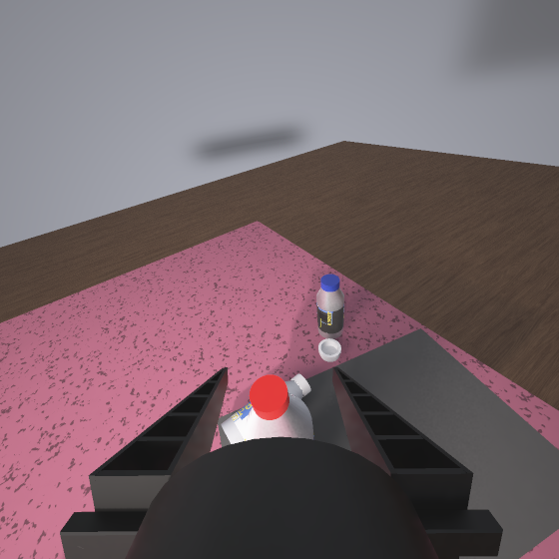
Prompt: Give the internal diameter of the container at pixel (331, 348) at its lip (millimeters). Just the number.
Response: 29

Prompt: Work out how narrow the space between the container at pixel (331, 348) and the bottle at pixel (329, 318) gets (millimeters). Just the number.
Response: 12

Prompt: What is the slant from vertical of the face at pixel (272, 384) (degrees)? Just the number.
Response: 90

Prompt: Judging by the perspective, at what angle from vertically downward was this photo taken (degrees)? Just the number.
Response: 52

